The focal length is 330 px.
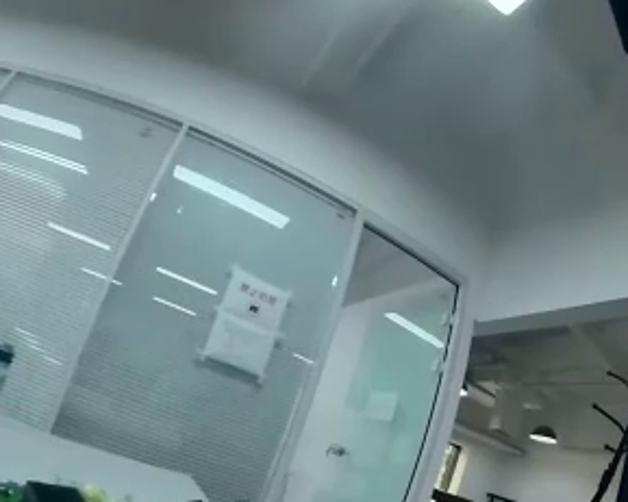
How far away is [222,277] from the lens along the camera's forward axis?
1588mm

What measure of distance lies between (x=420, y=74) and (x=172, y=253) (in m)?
2.153

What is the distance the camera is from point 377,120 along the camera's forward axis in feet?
8.486

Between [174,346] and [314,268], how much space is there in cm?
86.7

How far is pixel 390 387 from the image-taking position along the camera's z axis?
6.841 feet

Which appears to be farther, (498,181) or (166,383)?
(498,181)

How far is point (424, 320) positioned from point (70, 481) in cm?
227.2

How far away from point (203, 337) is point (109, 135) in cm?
122.7

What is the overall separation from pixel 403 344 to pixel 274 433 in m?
1.134

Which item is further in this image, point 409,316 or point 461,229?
point 461,229

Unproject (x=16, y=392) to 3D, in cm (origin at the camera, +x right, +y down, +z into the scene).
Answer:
(-124.6, 54.4, 92.5)

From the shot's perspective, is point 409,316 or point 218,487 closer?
point 218,487

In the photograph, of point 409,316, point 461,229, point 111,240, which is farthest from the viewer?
point 461,229

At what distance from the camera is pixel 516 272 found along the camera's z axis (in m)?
2.388

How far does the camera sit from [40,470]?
1.588 feet

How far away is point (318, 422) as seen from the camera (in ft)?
5.864

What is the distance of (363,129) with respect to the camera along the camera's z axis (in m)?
2.486

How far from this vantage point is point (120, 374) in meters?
1.194

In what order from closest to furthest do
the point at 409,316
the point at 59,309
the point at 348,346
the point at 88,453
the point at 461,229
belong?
the point at 88,453, the point at 59,309, the point at 348,346, the point at 409,316, the point at 461,229

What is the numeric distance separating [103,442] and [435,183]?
277.2cm

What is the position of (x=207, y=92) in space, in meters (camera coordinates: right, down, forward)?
(-0.607, -1.020, 1.988)

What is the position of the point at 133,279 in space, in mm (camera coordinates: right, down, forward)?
(-827, 102, 1376)

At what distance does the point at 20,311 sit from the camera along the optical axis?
3.484 ft
